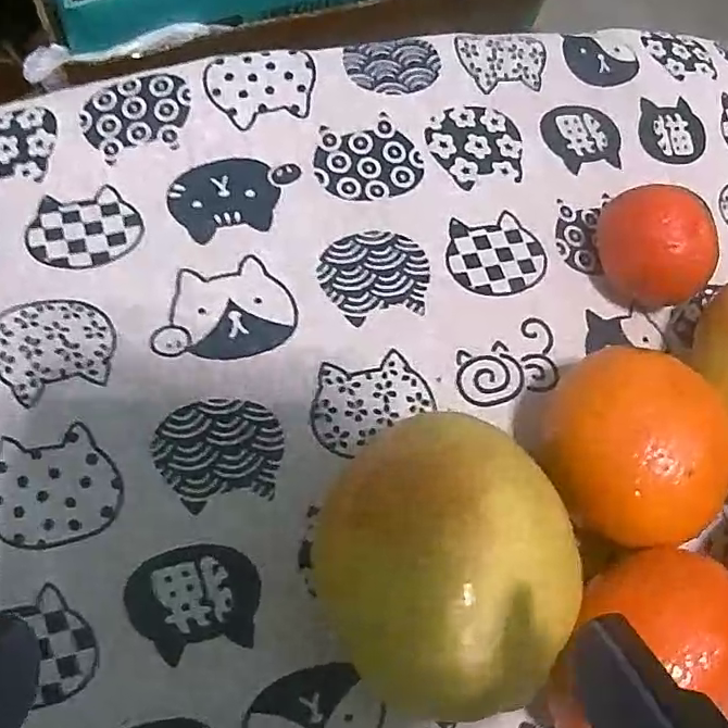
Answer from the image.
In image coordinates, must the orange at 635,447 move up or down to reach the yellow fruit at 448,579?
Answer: down
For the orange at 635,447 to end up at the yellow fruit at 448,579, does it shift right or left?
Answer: left
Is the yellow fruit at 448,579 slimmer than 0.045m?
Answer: nope
